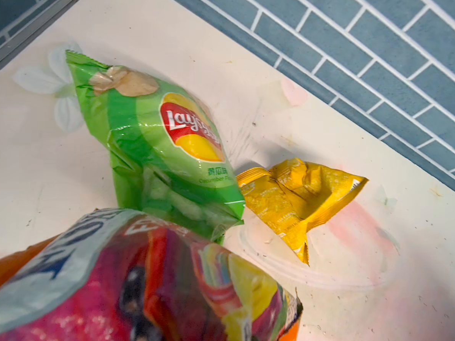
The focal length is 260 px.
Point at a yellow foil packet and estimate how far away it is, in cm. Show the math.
Position in the image: (294, 195)
Edge pixels: (259, 167), (330, 217)
Apparent size = √((330 - 259)² + (217 - 167)²) = 87 px
Actual size ≈ 9.9 cm
Depth = focal length · actual size / apparent size = 260 · 9.9 / 87 = 29.6 cm
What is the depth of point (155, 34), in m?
0.35
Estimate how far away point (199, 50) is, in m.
0.38
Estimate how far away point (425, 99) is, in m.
0.41
